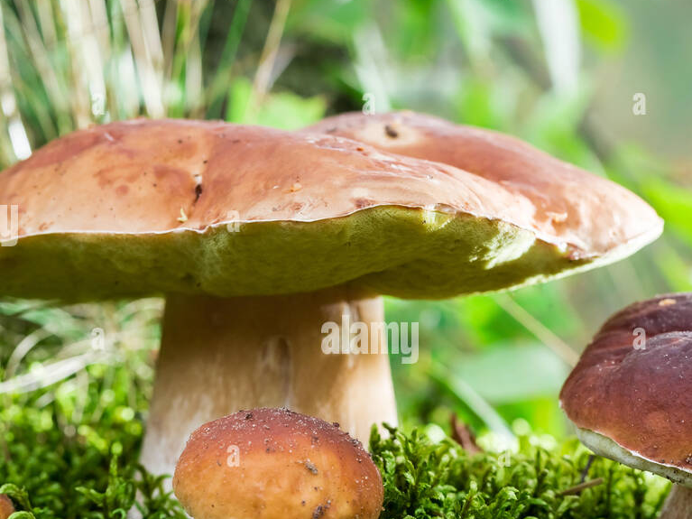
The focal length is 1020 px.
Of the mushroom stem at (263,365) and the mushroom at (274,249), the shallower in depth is the mushroom.
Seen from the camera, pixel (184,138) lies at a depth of 0.239m.
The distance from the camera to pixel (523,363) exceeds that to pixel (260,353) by 0.090m.
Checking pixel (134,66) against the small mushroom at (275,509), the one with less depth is the small mushroom at (275,509).
